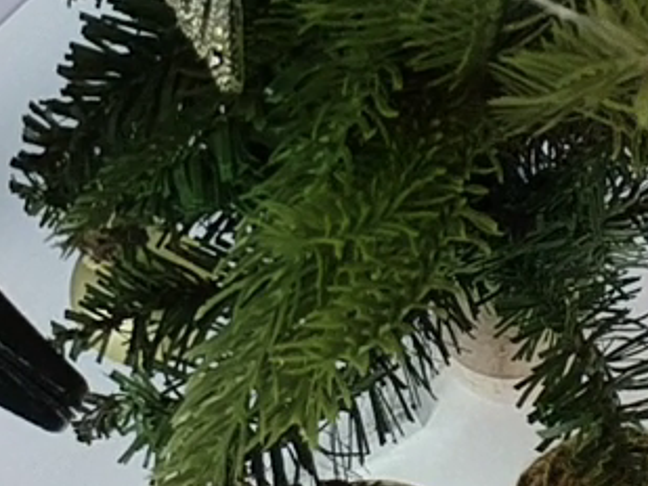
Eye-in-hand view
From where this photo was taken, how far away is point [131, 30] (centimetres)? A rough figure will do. 12
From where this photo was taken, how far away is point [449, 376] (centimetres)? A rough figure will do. 37
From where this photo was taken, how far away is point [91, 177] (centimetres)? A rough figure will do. 12
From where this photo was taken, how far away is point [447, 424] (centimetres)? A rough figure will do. 36
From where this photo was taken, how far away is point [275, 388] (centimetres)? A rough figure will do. 10
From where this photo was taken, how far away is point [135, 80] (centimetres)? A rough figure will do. 12
